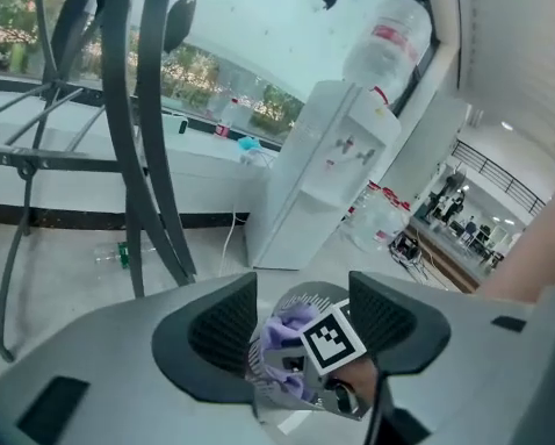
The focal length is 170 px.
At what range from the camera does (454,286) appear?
1.60 m

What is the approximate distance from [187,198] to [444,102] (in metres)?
2.51

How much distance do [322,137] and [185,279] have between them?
0.50 meters

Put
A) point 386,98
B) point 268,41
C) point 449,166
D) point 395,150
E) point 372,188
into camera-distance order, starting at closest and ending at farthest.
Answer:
point 386,98
point 268,41
point 372,188
point 395,150
point 449,166

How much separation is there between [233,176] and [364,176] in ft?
1.81

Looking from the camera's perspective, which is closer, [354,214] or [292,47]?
[292,47]

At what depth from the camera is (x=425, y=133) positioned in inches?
52.40

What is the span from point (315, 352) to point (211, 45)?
1085 millimetres

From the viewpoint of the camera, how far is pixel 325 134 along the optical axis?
1.556 feet

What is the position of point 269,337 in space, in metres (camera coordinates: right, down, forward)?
(-0.020, 0.230, 0.331)

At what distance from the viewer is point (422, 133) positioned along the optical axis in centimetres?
135.9

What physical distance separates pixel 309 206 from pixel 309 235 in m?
0.16

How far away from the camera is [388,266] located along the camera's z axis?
1371 millimetres

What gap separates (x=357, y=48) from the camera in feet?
1.27

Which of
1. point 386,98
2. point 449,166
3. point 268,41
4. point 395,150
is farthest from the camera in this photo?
point 449,166

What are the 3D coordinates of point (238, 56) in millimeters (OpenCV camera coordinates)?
(-229, -808, 636)

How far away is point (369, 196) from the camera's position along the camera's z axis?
1.36m

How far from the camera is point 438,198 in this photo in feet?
10.09

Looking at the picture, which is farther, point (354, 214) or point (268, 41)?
point (354, 214)

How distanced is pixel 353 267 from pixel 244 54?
146.5 cm

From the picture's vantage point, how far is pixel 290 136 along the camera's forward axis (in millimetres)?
677

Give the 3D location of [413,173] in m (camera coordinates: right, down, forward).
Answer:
(1.477, -0.488, 1.499)

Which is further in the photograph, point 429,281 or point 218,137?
point 429,281
